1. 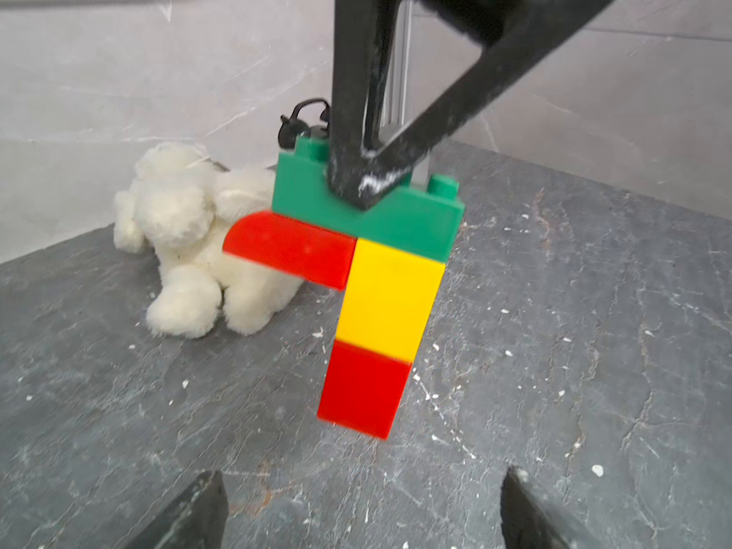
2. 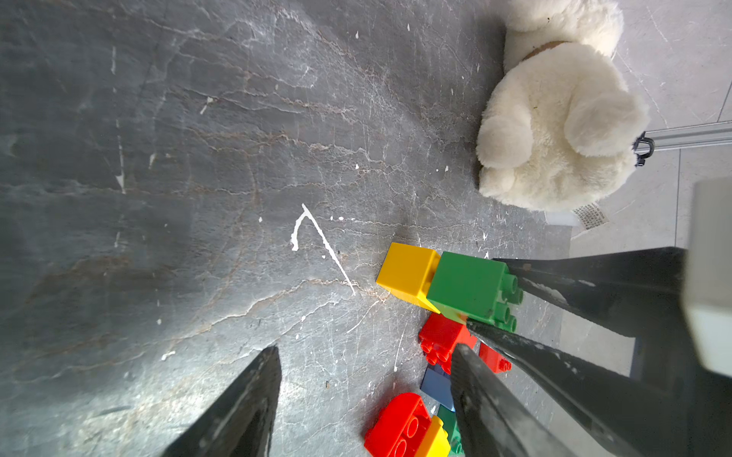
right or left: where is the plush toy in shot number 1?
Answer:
Left
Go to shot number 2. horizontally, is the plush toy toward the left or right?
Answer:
Right
